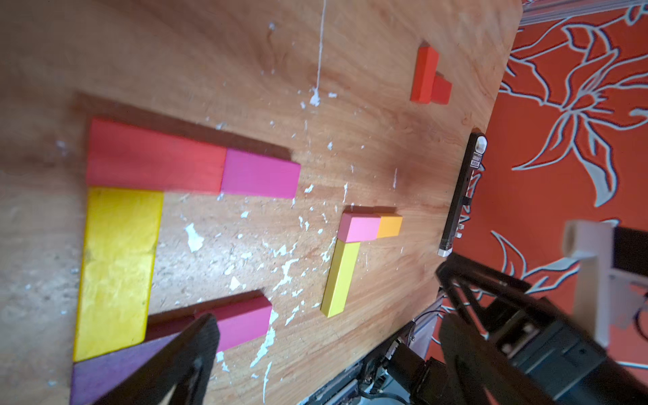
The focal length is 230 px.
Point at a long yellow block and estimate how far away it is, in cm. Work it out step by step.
Pixel: (125, 213)
Opposite edges: (111, 351), (126, 189)
Apparent size = sqrt((126 - 111)^2 + (351 - 189)^2) = 163 px
Actual size: about 8.8 cm
Depth = focal length * actual size / apparent size = 230 * 8.8 / 163 = 12.4 cm
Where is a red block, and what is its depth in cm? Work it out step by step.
Pixel: (136, 158)
Opposite edges: (153, 190), (158, 132)
Apparent size = sqrt((158 - 153)^2 + (190 - 132)^2) = 58 px
Actual size: about 2.9 cm
Depth = focal length * actual size / apparent size = 230 * 2.9 / 58 = 11.5 cm
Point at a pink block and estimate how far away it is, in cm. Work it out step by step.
Pixel: (255, 174)
Opposite edges: (223, 170), (298, 182)
Apparent size = sqrt((298 - 223)^2 + (182 - 170)^2) = 76 px
Actual size: about 5.7 cm
Depth = focal length * actual size / apparent size = 230 * 5.7 / 76 = 17.2 cm
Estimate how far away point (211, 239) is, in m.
0.17
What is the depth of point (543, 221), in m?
0.55
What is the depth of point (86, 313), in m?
0.12
